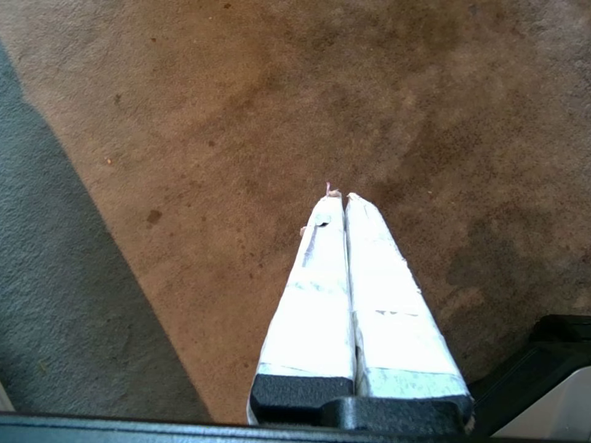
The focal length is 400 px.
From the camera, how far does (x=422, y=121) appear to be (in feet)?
1.91

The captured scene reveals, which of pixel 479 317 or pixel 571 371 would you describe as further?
pixel 479 317

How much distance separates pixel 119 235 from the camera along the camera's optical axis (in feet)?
1.95

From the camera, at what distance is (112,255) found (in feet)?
1.94

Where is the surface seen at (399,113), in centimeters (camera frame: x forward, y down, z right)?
(58.5, -15.8, 15.3)

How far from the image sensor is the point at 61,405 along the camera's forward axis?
582 millimetres

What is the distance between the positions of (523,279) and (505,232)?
71 millimetres

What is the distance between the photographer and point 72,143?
604mm

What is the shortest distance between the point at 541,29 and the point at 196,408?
0.76m

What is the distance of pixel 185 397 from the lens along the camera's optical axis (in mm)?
578

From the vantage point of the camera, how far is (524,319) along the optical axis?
562 mm

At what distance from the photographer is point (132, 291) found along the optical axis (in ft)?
1.93

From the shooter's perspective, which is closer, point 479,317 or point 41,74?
point 479,317

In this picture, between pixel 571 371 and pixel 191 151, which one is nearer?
pixel 571 371

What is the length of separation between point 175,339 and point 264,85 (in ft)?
1.30

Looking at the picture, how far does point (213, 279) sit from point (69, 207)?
241 mm

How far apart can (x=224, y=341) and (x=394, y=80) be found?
0.46 metres

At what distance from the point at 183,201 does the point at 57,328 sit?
0.866 ft

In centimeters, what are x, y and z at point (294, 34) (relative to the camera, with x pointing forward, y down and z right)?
(59.9, -27.9, -0.1)

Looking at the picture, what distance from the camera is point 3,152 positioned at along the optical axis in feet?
1.99

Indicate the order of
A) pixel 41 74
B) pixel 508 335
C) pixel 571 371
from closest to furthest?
1. pixel 571 371
2. pixel 508 335
3. pixel 41 74

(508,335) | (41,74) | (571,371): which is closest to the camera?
(571,371)

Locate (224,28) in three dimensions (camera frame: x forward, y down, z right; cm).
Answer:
(60.4, -28.9, -10.6)
